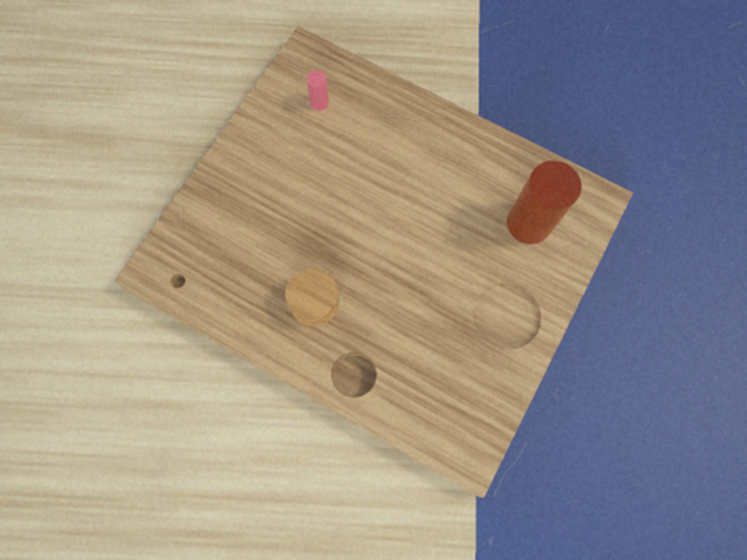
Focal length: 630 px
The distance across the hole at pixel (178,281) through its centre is 0.7 centimetres.
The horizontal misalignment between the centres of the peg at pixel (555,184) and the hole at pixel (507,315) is 4.9 centimetres.
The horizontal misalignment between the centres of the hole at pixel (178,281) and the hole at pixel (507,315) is 15.8 centimetres.
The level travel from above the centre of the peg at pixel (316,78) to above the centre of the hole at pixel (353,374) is 14.4 centimetres.
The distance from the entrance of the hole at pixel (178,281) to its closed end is 0.6 centimetres.
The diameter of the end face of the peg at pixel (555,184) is 2.3 centimetres.
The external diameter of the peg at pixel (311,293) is 2.4 centimetres.
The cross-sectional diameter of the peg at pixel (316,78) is 1.0 centimetres.
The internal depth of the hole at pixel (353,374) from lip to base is 1.0 centimetres.
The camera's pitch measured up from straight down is 17°.
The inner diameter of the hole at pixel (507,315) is 3.2 centimetres.
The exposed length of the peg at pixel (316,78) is 2.1 centimetres.
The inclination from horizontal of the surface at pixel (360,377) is 0°.
